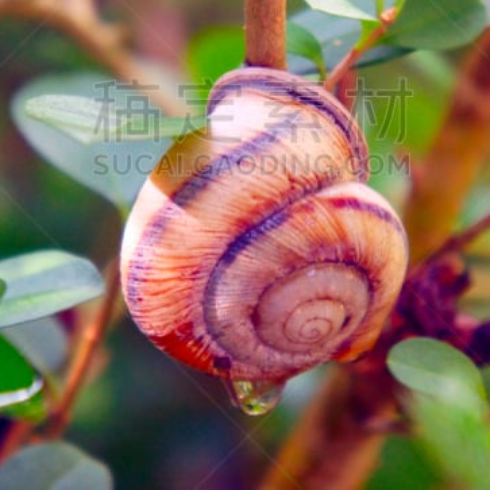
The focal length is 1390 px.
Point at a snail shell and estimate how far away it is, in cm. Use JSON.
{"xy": [263, 235], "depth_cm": 10.4}
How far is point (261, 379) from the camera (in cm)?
10.8
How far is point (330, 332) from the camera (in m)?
0.106
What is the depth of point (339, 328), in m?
0.106
